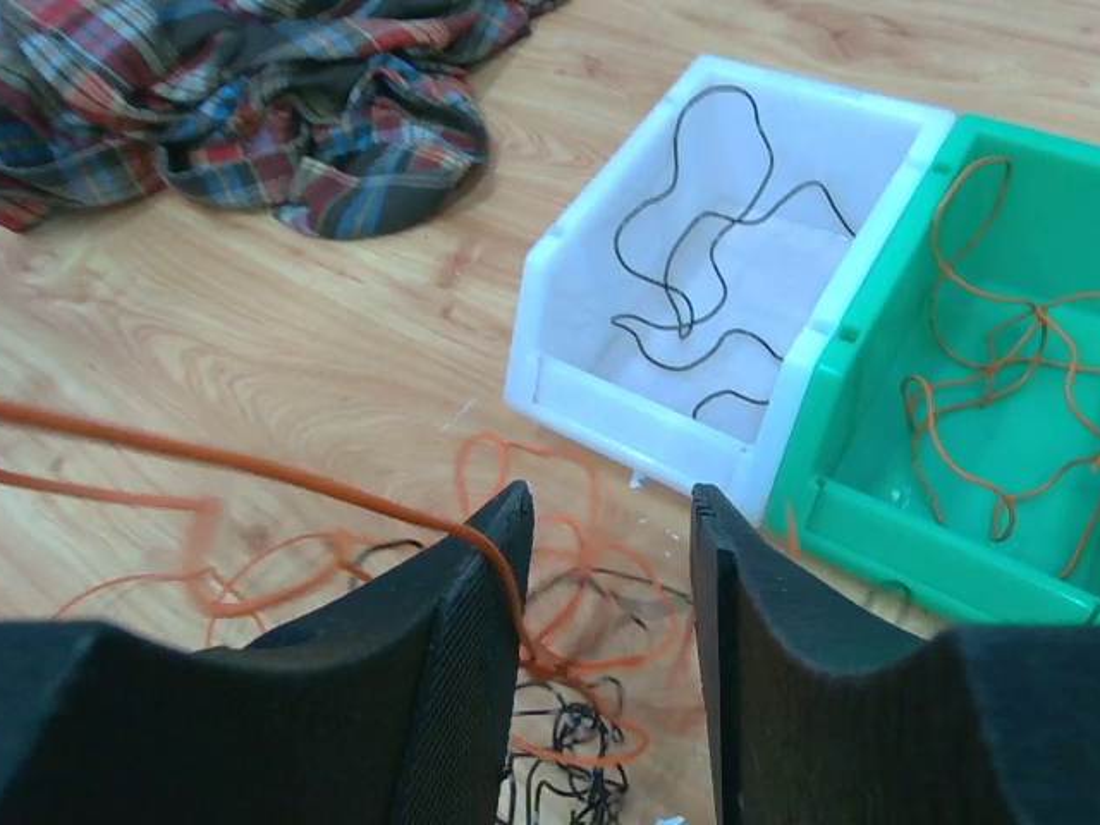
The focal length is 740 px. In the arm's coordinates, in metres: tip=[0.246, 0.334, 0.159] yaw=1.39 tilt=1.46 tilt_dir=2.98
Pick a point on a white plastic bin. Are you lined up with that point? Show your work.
White plastic bin: pixel (855, 138)
Spot straight below the gripper: (683, 686)
Gap right in the picture: about 0.086 m
Gap up in the picture: about 0.208 m
Picture right, in the arm's axes = (cos(yaw), sin(yaw)) = (cos(1.39), sin(1.39)) = (0.180, 0.984)
Picture up, in the arm's axes = (-sin(yaw), cos(yaw)) = (-0.984, 0.180)
Move = gap right * picture right + gap up * picture up = 0.086 * (0.180, 0.984) + 0.208 * (-0.984, 0.180) = (-0.189, 0.122) m
Target = tip + move = (0.246, 0.334) + (-0.189, 0.122) = (0.057, 0.456) m
Distance to move = sqrt((-0.189)^2 + 0.122^2) = 0.225 m
Lined up (within 0.02 m)? 0.225 >= 0.02, so no
